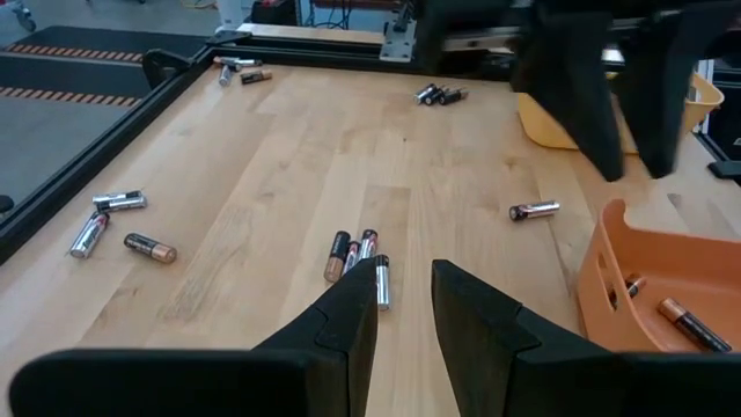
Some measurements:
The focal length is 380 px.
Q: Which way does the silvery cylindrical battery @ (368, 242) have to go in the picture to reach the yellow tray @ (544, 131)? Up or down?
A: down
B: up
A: B
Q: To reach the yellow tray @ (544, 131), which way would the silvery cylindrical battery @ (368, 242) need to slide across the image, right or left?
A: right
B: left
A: A
